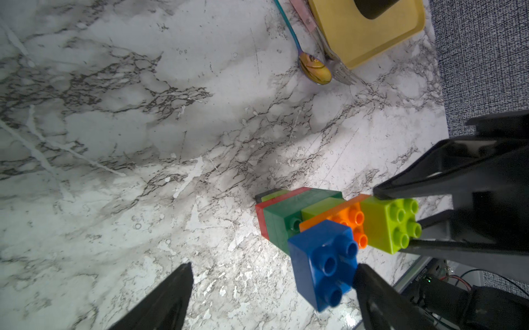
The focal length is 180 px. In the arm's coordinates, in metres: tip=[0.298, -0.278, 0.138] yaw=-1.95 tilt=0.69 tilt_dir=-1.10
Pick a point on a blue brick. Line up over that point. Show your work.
Blue brick: pixel (323, 260)
Spot straight below the gripper: (217, 220)
Gap right in the picture: about 0.012 m
Gap up in the picture: about 0.012 m (measured in the arm's xy plane; from this camera angle, the point appears below the landing spot)
Picture right, in the arm's axes = (cos(yaw), sin(yaw)) = (cos(-1.95), sin(-1.95)) = (-0.370, -0.929)
Picture up, in the arm's axes = (-sin(yaw), cos(yaw)) = (0.929, -0.370)
Move = gap right * picture right + gap up * picture up = 0.012 * (-0.370, -0.929) + 0.012 * (0.929, -0.370) = (0.007, -0.016) m
New position = tip + move = (0.298, -0.278) + (0.007, -0.016) = (0.305, -0.294) m
Distance to move = sqrt(0.007^2 + (-0.016)^2) = 0.017 m
Already lined up (within 0.02 m)? 0.017 < 0.02, so yes
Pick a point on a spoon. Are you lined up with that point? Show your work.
Spoon: pixel (314, 68)
Spot straight below the gripper: (217, 220)
Gap right in the picture: about 0.123 m
Gap up in the picture: about 0.179 m
Picture right, in the arm's axes = (cos(yaw), sin(yaw)) = (cos(-1.95), sin(-1.95)) = (-0.370, -0.929)
Picture up, in the arm's axes = (-sin(yaw), cos(yaw)) = (0.929, -0.370)
Move = gap right * picture right + gap up * picture up = 0.123 * (-0.370, -0.929) + 0.179 * (0.929, -0.370) = (0.121, -0.180) m
New position = tip + move = (0.298, -0.278) + (0.121, -0.180) = (0.419, -0.458) m
Distance to move = sqrt(0.121^2 + (-0.180)^2) = 0.217 m
Lined up (within 0.02 m)? 0.217 >= 0.02, so no
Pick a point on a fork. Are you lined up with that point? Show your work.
Fork: pixel (343, 76)
Spot straight below the gripper: (217, 220)
Gap right in the picture: about 0.188 m
Gap up in the picture: about 0.188 m
Picture right, in the arm's axes = (cos(yaw), sin(yaw)) = (cos(-1.95), sin(-1.95)) = (-0.370, -0.929)
Picture up, in the arm's axes = (-sin(yaw), cos(yaw)) = (0.929, -0.370)
Move = gap right * picture right + gap up * picture up = 0.188 * (-0.370, -0.929) + 0.188 * (0.929, -0.370) = (0.105, -0.244) m
New position = tip + move = (0.298, -0.278) + (0.105, -0.244) = (0.403, -0.522) m
Distance to move = sqrt(0.105^2 + (-0.244)^2) = 0.266 m
Lined up (within 0.02 m)? 0.266 >= 0.02, so no
